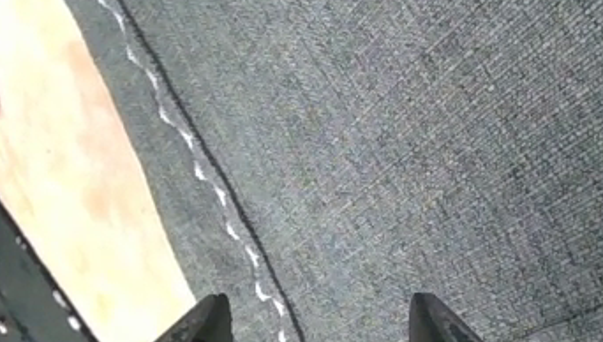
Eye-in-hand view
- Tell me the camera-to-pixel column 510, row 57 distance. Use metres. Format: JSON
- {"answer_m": 0.151}
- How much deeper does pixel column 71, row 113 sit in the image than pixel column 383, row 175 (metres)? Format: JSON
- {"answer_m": 0.138}
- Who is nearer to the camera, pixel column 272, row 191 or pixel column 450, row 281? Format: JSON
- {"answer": "pixel column 450, row 281"}
